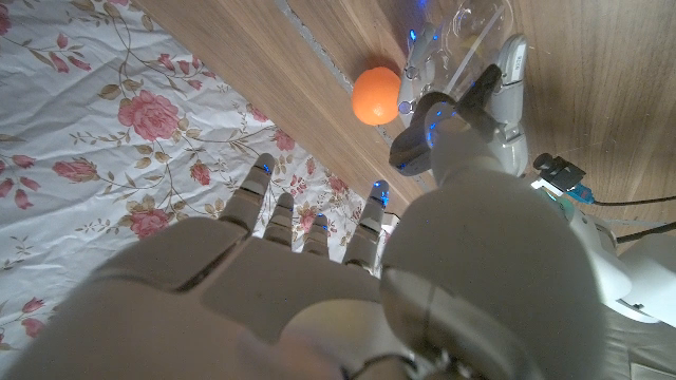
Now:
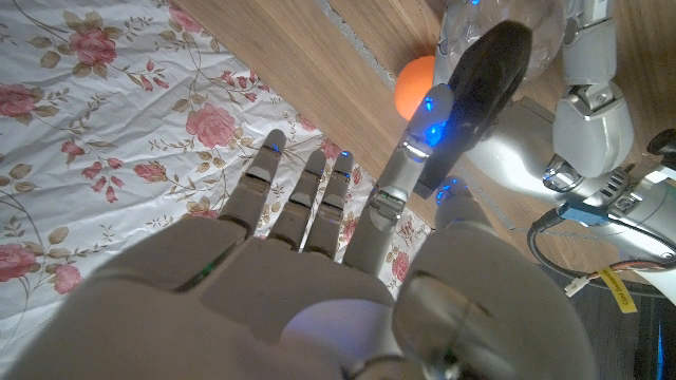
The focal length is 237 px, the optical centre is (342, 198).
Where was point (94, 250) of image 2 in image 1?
[6, 267]
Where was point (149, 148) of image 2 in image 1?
[71, 142]
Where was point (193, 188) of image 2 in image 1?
[133, 186]
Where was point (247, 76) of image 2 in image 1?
[189, 61]
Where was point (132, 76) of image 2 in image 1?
[37, 53]
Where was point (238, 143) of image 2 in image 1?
[183, 134]
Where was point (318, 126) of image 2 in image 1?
[270, 116]
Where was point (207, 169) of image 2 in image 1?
[148, 164]
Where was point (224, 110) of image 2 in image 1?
[165, 98]
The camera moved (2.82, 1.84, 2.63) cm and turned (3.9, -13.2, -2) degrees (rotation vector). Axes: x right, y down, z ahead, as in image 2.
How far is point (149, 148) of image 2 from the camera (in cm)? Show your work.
Same point in image 1: (71, 142)
Lens distortion: small
With the camera's turn undone = (71, 142) rotated by (-3.9, 13.2, 2) degrees = (176, 161)
Parallax in x = 176 − 149 = 27 px
Pixels from centre = 176 − 342 = -166 px
Depth = (focal length × move right − pixels from centre × move ahead) / parallax = (237 × 2.82 − (-166) × 2.63) / 27 = (668.34 − (-436.58)) / 27 = 1104.92 / 27 = 40.9 cm
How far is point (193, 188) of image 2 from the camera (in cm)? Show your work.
Same point in image 1: (133, 186)
Lens distortion: small
With the camera's turn undone = (133, 186) rotated by (-3.9, 13.2, 2) degrees = (215, 197)
Parallax in x = 215 − 193 = 22 px
Pixels from centre = 215 − 342 = -127 px
Depth = (focal length × move right − pixels from centre × move ahead) / parallax = (237 × 2.82 − (-127) × 2.63) / 22 = (668.34 − (-334.01)) / 22 = 1002.35 / 22 = 45.6 cm
